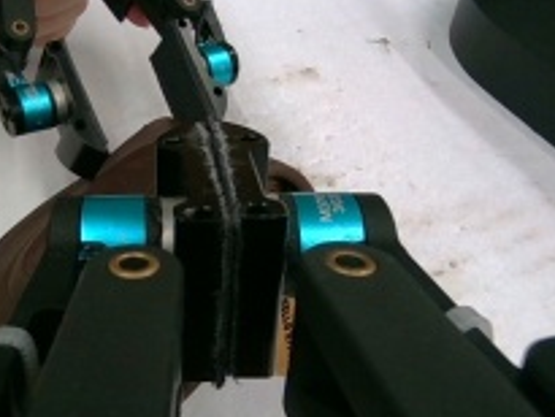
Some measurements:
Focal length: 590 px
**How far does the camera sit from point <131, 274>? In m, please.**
0.074

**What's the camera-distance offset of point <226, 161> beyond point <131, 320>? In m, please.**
0.037

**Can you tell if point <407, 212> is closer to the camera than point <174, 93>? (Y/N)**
N

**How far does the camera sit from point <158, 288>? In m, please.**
0.071

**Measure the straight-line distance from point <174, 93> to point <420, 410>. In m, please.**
0.156

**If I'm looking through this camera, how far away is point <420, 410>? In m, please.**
0.056

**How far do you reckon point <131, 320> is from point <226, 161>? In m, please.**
0.043

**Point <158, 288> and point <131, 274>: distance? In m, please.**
0.005

